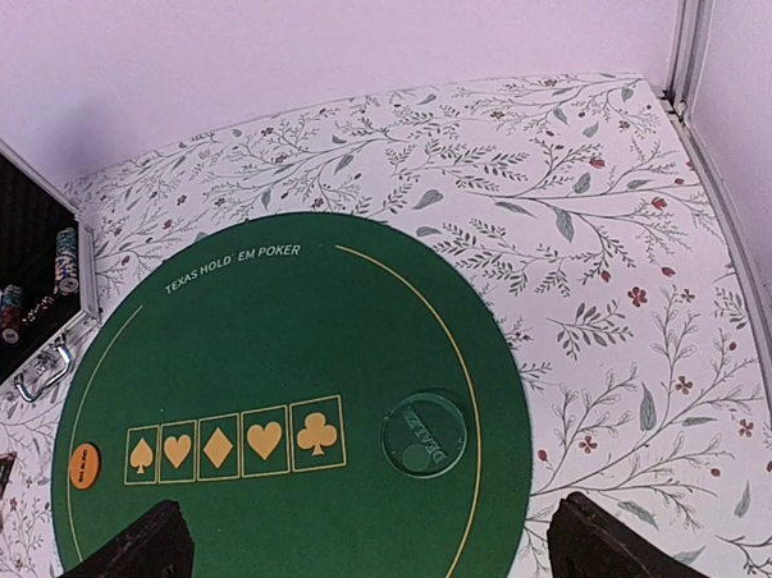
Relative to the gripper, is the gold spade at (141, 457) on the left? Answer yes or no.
yes

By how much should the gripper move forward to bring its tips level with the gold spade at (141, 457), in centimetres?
19.9 centimetres

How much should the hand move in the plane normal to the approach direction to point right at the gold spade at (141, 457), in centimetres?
20.8 centimetres left and 19.2 centimetres down

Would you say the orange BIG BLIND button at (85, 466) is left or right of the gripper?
left

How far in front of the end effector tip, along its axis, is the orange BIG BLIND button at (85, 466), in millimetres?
198 millimetres

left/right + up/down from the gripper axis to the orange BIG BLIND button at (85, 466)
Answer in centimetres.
28.6 centimetres left and 21.6 centimetres down

